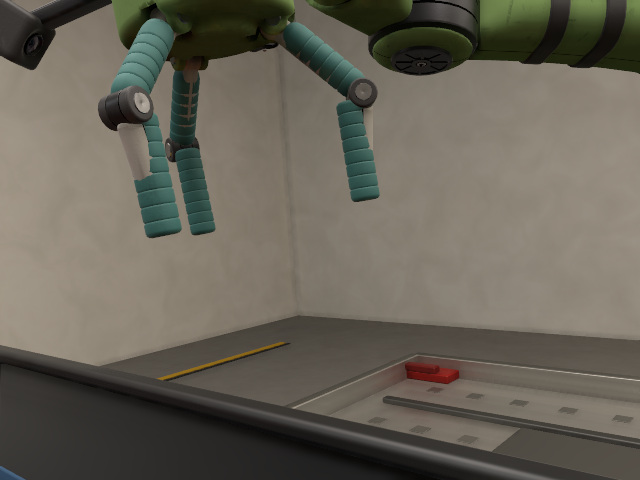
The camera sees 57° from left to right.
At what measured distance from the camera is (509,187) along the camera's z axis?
4.916 metres

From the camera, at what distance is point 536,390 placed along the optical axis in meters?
2.979

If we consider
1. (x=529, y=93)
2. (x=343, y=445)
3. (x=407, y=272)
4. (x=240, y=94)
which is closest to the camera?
(x=343, y=445)

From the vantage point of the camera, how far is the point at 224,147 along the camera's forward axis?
232.25 inches

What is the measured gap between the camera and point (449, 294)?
5.361 meters

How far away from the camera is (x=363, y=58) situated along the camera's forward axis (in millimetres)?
5776

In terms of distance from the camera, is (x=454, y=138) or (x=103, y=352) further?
(x=454, y=138)

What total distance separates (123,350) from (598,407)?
147.15 inches

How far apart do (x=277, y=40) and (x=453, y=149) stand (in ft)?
16.843

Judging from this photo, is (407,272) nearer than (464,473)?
No

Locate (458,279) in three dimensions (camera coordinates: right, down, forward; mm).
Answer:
(1238, 353, 5290)

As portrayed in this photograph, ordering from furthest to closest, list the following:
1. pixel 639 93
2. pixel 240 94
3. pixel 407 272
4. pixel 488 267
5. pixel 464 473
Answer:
1. pixel 240 94
2. pixel 407 272
3. pixel 488 267
4. pixel 639 93
5. pixel 464 473

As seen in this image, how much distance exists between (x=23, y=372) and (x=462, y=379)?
263.9 cm

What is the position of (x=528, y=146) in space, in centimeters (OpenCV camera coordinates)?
(168.6, -75.6, 478.6)

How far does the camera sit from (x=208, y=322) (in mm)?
5684

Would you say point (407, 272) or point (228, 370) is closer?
point (228, 370)

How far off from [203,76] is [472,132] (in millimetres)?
2606

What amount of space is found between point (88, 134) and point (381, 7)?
190.59 inches

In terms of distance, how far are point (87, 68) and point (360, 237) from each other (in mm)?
2918

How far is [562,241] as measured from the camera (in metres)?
4.668

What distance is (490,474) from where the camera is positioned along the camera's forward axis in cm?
45.8

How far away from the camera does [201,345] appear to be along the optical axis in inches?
210.97

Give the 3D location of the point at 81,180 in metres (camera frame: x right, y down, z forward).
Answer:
(-1.922, -0.479, 4.768)
